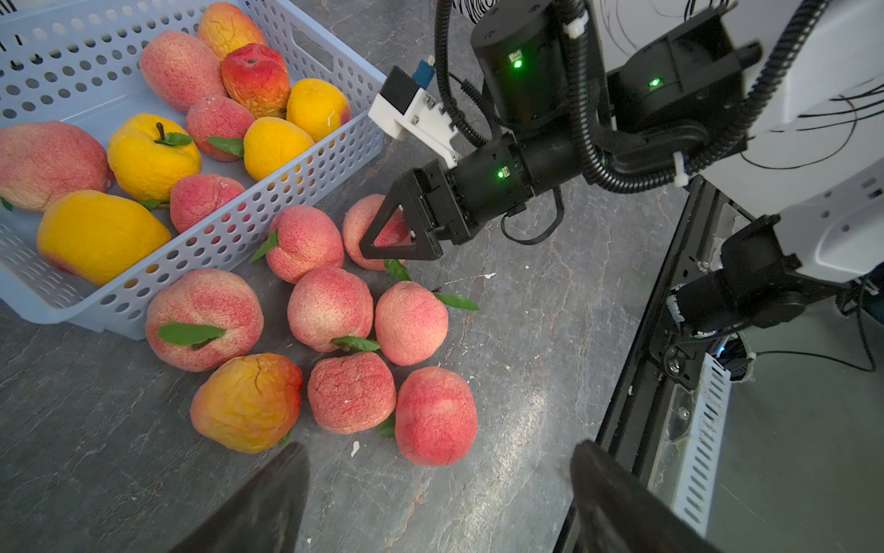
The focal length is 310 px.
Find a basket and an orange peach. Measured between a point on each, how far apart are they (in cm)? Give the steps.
Basket: at (72, 77), depth ≈ 30.4 cm
Orange peach: at (329, 302), depth ≈ 24.3 cm
Difference across the image ≈ 34.2 cm
Depth difference = 30.4 − 24.3 = 6.1 cm
Total distance = √(difference across the image² + depth difference²) = √(34.2² + 6.1²) = 34.7 cm
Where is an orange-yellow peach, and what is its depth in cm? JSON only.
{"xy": [247, 402], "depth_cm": 21.0}
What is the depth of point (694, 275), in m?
0.45
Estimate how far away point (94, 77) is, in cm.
31.6
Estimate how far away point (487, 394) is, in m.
0.32
